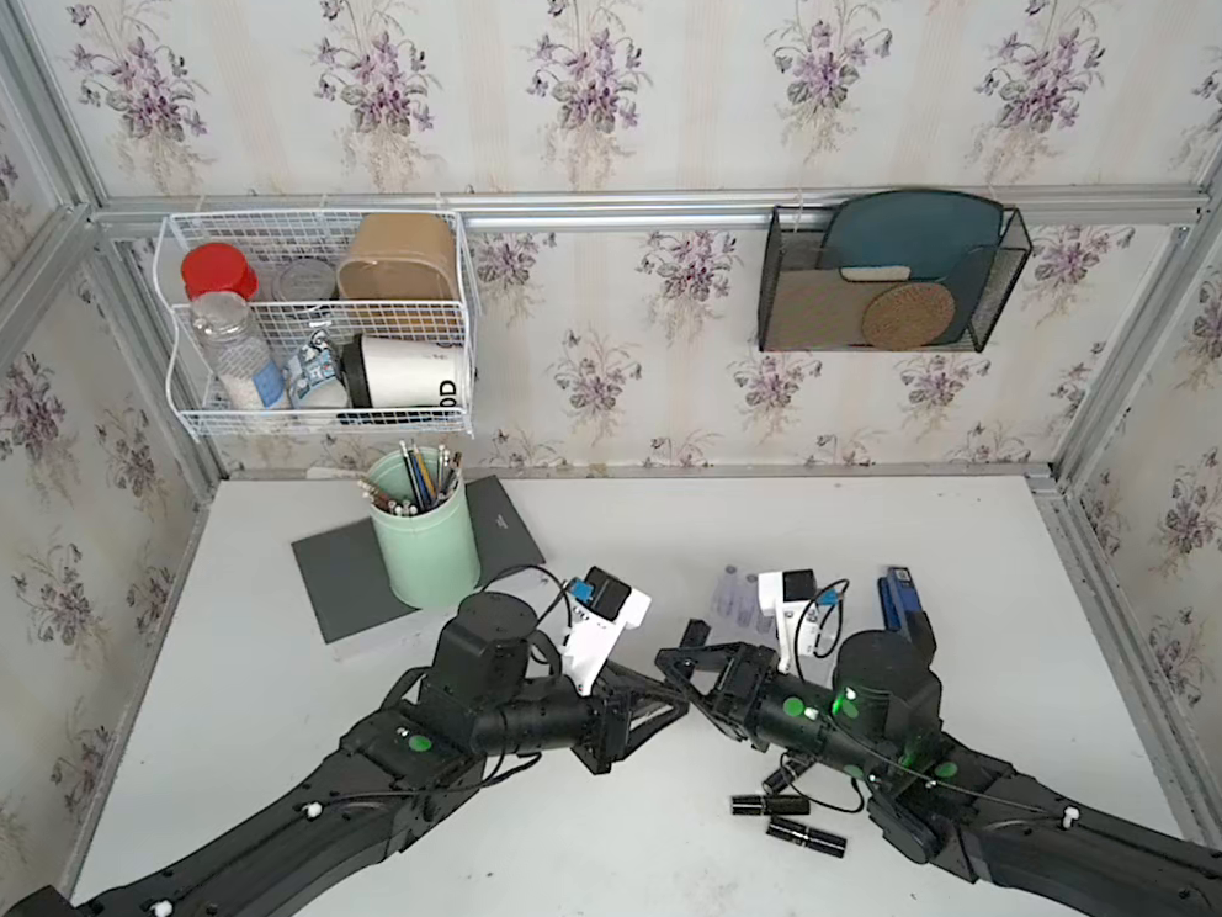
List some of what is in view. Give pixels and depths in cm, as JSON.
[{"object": "green pen cup", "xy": [423, 512], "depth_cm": 91.8}, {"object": "clear plastic bottle", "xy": [233, 359], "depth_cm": 92.8}, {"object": "red lid jar", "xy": [207, 268], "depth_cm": 92.6}, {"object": "blue black stapler", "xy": [897, 592], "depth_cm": 106.9}, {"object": "white black cylinder", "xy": [377, 372], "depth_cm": 95.6}, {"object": "white wire basket", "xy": [317, 324], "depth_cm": 95.5}]
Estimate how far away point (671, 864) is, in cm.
88.9
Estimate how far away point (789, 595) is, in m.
0.743
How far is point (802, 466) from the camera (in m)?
1.267
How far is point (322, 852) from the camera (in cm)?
51.3
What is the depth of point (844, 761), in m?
0.670
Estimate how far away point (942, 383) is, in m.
1.182
